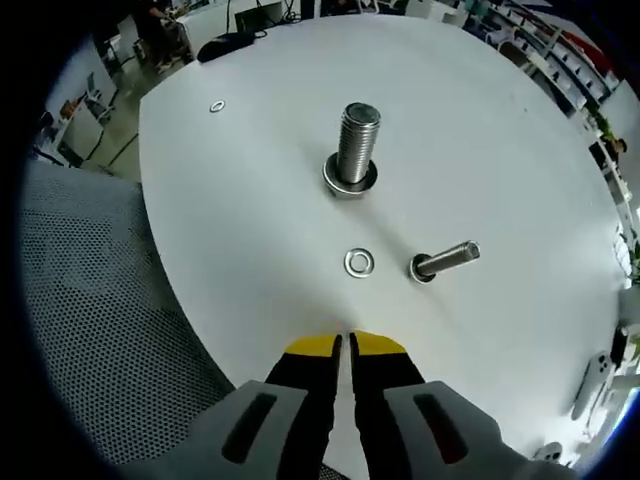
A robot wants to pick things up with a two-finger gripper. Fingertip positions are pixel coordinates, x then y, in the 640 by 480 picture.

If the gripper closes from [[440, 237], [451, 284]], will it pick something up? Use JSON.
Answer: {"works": true}

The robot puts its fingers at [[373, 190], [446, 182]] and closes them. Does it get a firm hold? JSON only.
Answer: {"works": false, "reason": "misses"}

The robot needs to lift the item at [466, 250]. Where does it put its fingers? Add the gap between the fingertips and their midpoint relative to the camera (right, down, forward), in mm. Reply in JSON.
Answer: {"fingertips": [[432, 236], [449, 288]], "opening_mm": 32, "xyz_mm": [61, 13, 109]}

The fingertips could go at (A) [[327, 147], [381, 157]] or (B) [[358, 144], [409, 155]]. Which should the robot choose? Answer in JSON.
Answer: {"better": "A", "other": "finger_hits_object"}

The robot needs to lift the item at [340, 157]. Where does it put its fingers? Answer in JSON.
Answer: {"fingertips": [[334, 116], [375, 195]]}

